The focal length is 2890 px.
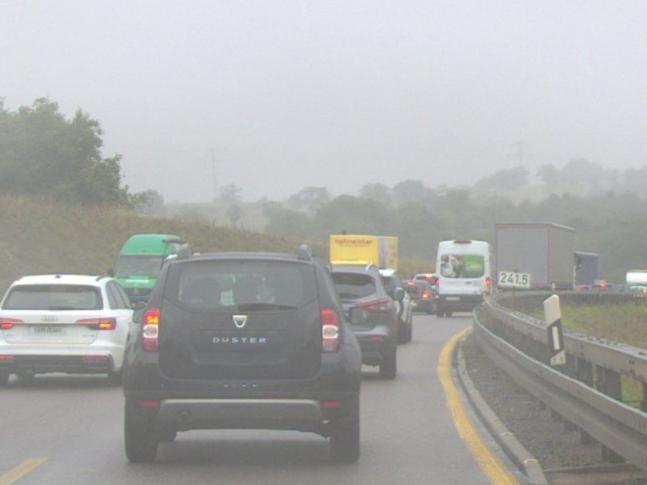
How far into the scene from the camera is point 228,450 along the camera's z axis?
21111 millimetres

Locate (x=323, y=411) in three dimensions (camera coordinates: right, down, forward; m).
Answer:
(0.00, 1.22, 21.02)

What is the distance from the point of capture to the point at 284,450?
2113cm

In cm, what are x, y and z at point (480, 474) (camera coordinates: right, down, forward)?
(115, 169, 2114)

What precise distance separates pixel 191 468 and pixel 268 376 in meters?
0.89

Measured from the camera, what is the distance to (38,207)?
1727 cm

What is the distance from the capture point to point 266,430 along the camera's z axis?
2152 centimetres

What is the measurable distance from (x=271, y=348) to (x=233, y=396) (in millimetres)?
440

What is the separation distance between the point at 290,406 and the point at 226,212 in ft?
4.87

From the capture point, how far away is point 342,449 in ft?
69.4

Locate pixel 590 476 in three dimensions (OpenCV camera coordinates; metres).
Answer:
(1.86, 1.62, 20.16)

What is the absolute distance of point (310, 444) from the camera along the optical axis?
69.4 ft

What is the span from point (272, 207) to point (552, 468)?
2779 millimetres

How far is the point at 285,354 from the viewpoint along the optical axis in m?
21.1

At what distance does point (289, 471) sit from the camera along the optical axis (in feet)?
69.4

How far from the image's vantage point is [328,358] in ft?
69.1

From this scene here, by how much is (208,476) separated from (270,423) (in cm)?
60
